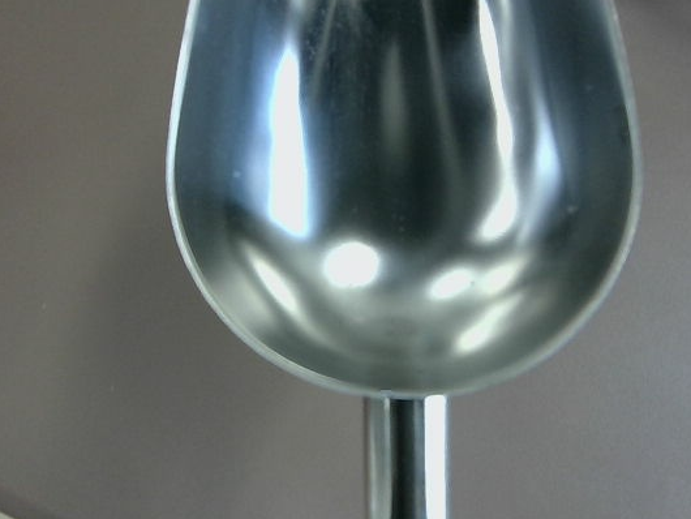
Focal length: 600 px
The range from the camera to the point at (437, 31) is 146 mm.
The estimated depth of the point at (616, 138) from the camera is 148 mm.
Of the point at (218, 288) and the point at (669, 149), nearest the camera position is the point at (218, 288).
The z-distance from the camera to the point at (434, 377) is 128 mm.
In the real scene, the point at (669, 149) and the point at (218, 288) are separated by 273 mm, point to point.
